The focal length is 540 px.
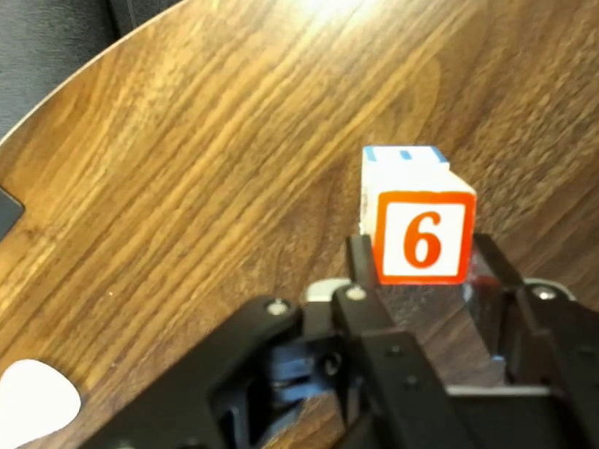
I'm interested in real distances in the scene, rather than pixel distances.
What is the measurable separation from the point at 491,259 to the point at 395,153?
6.7 centimetres

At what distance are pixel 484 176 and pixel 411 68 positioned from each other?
0.175 ft

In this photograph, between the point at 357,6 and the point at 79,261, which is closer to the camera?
the point at 357,6

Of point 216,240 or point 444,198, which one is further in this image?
point 216,240

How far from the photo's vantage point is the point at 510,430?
86 mm

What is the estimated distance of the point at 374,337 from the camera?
10.2 centimetres

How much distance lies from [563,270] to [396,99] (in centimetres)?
10.4

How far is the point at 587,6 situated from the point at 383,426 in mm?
182

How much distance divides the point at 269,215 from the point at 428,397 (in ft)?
0.50

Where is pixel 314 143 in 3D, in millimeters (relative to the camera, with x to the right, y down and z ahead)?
(6, -33, 218)

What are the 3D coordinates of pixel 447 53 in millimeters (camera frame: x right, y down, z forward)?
(57, -66, 202)

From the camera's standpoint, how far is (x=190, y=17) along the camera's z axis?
0.675 ft

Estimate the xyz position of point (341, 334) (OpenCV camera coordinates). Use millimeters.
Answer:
(9, 24, 116)

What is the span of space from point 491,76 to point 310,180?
82 millimetres

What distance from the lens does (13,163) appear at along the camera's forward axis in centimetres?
23.2

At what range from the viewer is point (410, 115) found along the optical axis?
21.1 cm

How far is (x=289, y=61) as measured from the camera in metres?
0.21

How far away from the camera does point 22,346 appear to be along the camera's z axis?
26.2cm

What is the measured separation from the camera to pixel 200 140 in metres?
0.22

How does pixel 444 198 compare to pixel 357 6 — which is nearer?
pixel 444 198

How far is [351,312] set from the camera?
11.8cm

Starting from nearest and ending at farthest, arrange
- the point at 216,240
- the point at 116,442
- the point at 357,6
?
the point at 116,442 → the point at 357,6 → the point at 216,240

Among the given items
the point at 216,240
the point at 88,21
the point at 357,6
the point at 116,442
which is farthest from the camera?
the point at 88,21
